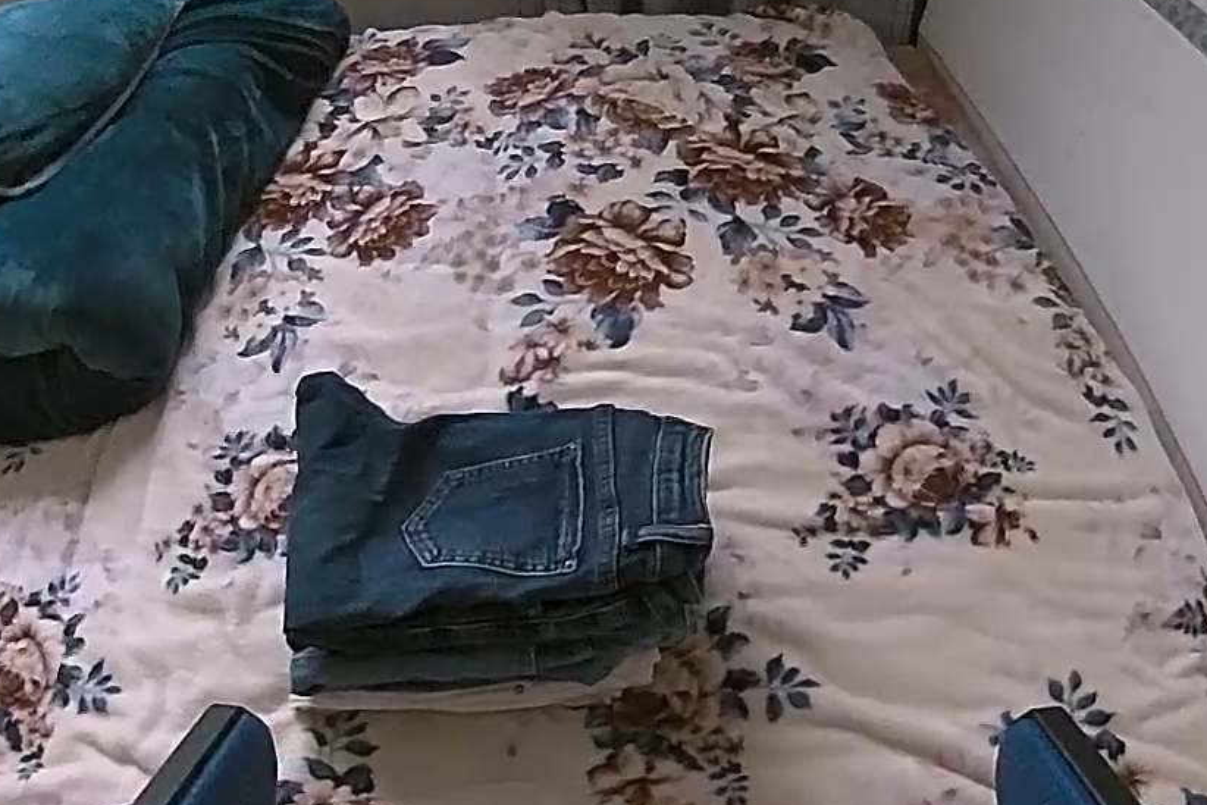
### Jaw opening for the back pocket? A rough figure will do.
around 11 cm

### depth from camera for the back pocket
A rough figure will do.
around 57 cm

